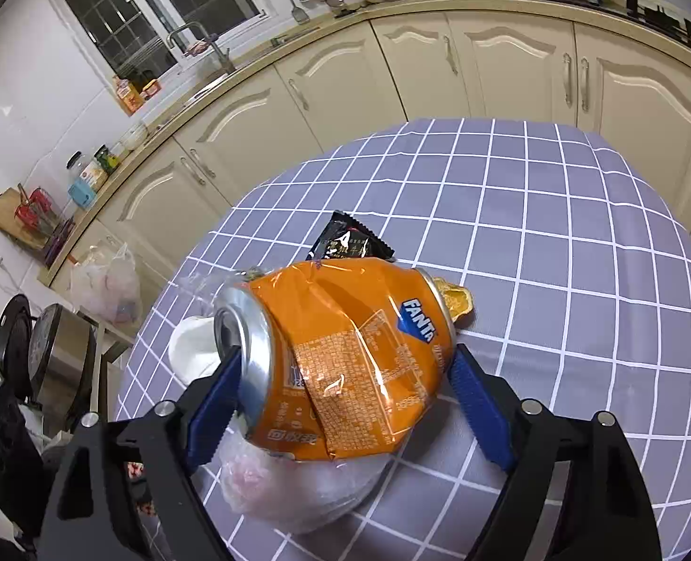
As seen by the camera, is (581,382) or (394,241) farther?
(394,241)

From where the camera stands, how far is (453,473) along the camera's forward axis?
0.363 ft

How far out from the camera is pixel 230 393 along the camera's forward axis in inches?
3.45

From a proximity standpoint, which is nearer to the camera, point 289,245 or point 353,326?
point 353,326

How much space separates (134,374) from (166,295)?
0.336 ft

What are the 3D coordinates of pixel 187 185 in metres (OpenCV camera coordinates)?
(-0.593, -0.351, 0.935)

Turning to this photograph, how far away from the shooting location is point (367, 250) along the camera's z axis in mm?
182

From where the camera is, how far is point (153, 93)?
104.0 cm

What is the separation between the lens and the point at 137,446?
5.3 centimetres

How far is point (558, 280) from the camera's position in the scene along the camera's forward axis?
13.6cm

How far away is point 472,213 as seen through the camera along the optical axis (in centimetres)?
18.7

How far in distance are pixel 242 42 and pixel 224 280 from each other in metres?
1.569

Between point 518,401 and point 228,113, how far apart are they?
1102 mm

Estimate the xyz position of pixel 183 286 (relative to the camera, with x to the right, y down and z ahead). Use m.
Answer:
(-0.180, 0.008, 0.289)

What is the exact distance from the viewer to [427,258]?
0.184 metres

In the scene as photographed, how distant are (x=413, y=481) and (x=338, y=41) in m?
1.240

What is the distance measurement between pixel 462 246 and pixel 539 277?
0.054 meters

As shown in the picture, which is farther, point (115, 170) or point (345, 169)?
point (115, 170)

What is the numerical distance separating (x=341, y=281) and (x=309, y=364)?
31mm

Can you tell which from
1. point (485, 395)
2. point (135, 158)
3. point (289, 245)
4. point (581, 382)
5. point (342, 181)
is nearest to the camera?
point (485, 395)

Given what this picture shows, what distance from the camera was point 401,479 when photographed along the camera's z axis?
11.9cm

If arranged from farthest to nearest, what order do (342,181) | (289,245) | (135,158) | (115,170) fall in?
(115,170)
(135,158)
(342,181)
(289,245)

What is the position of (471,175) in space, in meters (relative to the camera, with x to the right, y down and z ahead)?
(0.100, -0.083, 0.206)
